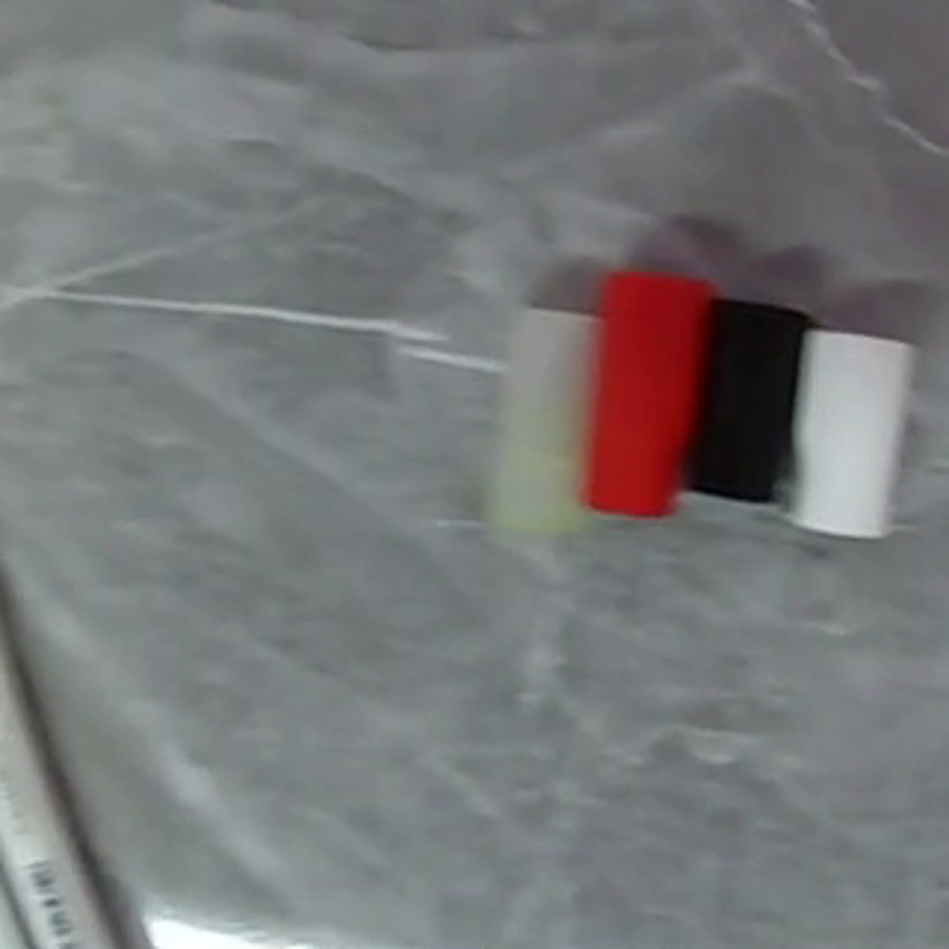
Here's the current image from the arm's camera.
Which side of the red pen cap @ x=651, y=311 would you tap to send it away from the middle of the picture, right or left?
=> left
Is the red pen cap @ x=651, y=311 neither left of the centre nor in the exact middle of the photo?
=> yes
